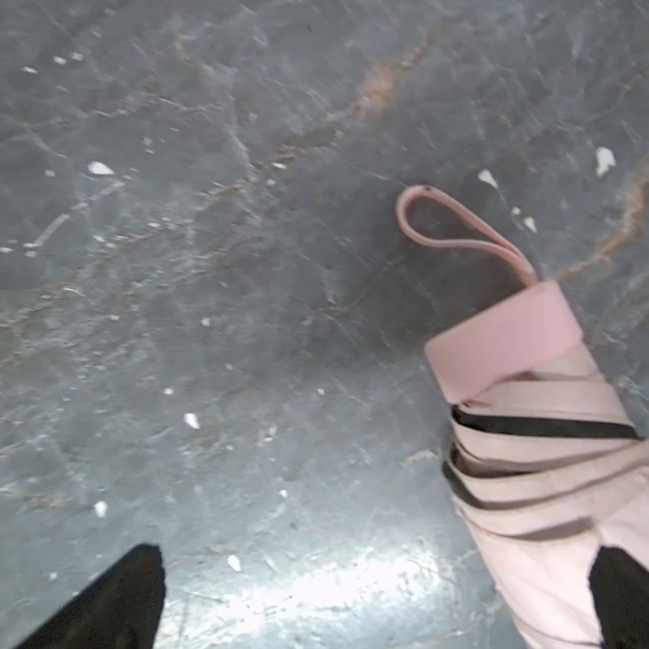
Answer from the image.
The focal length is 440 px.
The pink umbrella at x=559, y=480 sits 7 centimetres from the gripper's fingertips.
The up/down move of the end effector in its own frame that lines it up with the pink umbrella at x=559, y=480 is 2 centimetres down.
